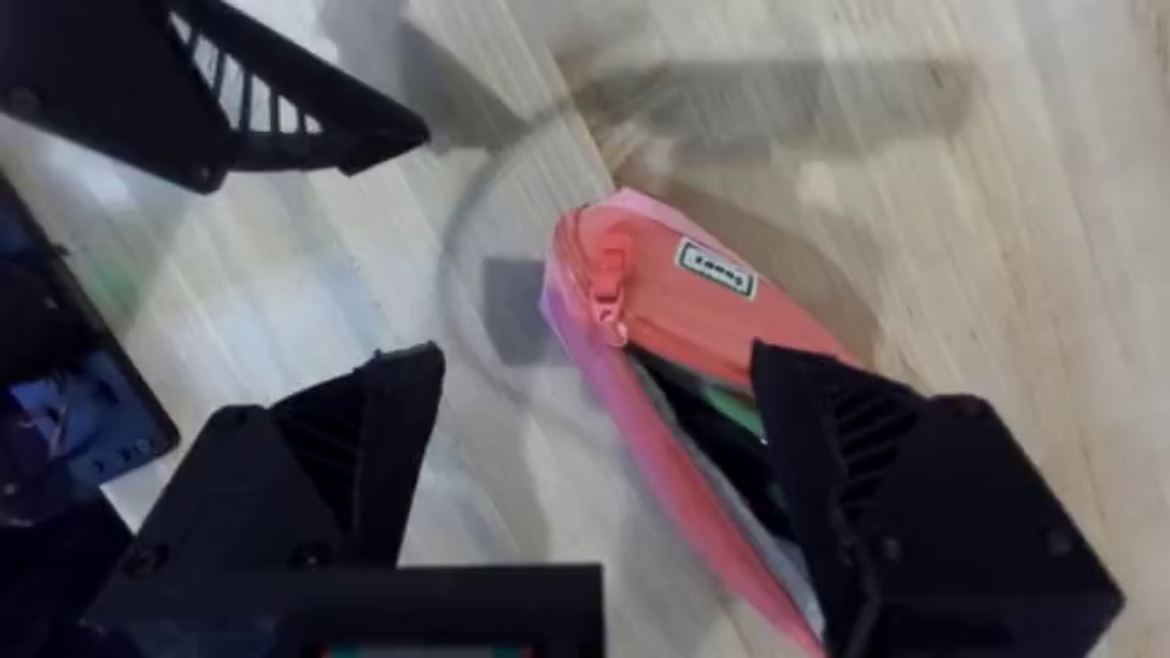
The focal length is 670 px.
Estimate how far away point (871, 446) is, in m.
0.137
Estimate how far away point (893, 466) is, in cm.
12.6
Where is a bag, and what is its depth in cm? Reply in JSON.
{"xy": [660, 307], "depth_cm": 24.8}
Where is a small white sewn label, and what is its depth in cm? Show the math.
Pixel: (697, 258)
Edge pixels: (679, 249), (755, 288)
Apparent size = sqrt((755 - 679)^2 + (288 - 249)^2) = 85 px
Real size ≈ 3.6 cm
Depth = focal length * real size / apparent size = 670 * 3.6 / 85 = 28.4 cm
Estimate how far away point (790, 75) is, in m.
0.295
